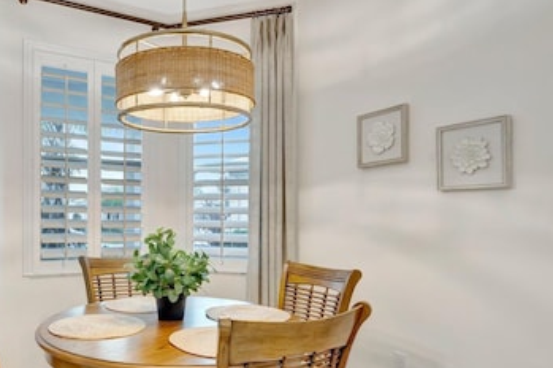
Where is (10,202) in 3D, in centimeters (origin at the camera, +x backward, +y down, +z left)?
(-290, 12, 183)

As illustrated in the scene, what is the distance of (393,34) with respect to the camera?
9.44 ft

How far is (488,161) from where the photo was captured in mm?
2362

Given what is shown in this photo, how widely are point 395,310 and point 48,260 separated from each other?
2.33 m

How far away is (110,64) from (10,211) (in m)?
1.38

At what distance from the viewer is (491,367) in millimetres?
2285

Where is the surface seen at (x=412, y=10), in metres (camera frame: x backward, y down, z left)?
(-2.78, -0.91, -0.69)

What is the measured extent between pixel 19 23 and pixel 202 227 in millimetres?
1992

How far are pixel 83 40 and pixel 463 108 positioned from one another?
260 centimetres

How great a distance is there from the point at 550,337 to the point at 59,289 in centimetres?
287

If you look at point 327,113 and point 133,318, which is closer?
point 133,318

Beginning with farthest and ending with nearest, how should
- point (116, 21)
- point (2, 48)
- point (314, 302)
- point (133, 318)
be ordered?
point (116, 21) > point (2, 48) > point (314, 302) > point (133, 318)

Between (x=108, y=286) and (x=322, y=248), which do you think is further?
(x=322, y=248)

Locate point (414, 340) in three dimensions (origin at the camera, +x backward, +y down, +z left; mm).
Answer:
(-2626, 859, -725)

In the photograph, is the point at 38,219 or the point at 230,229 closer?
the point at 38,219

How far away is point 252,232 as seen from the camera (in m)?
3.43

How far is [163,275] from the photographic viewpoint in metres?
1.94

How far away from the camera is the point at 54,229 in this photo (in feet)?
10.2

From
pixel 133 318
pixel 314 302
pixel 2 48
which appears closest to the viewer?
pixel 133 318

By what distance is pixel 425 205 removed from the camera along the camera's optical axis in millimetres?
2633

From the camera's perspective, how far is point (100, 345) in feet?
5.23

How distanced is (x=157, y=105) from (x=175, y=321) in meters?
0.96

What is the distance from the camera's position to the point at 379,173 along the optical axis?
289 cm
